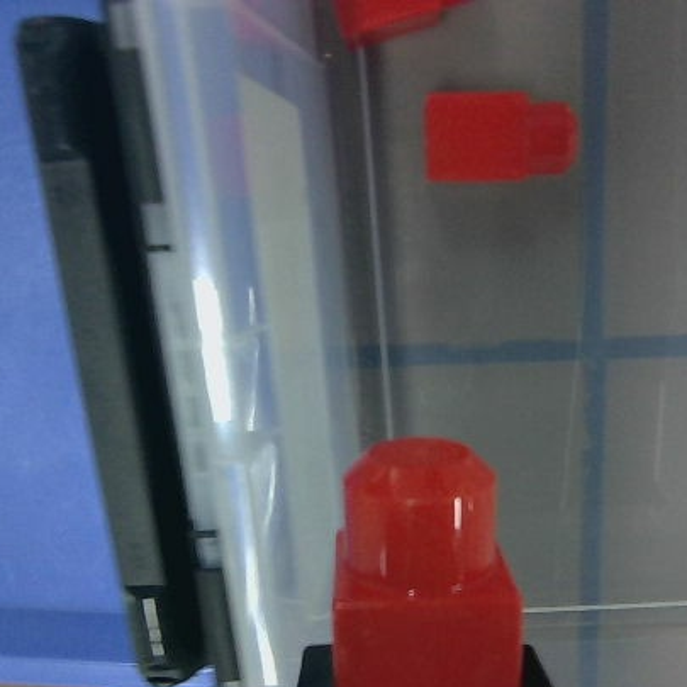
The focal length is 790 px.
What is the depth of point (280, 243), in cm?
22.5
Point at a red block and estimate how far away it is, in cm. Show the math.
Location: (482, 136)
Opposite edges: (426, 136), (577, 136)
Size in pixels = 577 − 426 = 151 px
Real size ≈ 5.8 cm
Distance = focal length × real size / size in pixels = 790 × 5.8 / 151 = 30.3 cm
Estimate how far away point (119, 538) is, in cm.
21.8
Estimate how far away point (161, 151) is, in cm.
17.2
